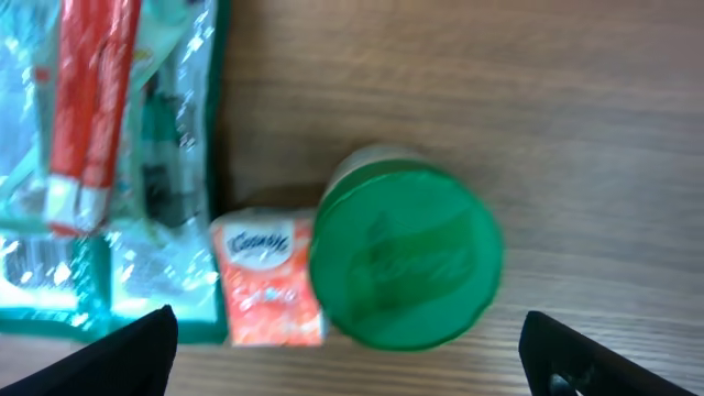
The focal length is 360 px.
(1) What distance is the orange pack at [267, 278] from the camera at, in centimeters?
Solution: Approx. 18.3 cm
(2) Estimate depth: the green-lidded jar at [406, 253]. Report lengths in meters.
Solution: Approx. 0.116 m
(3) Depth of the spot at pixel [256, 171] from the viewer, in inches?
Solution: Approx. 7.8 in
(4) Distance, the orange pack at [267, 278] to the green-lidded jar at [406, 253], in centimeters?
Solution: Approx. 9.3 cm
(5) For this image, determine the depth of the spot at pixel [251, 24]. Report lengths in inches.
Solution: Approx. 7.0 in
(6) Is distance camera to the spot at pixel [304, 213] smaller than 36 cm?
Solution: Yes
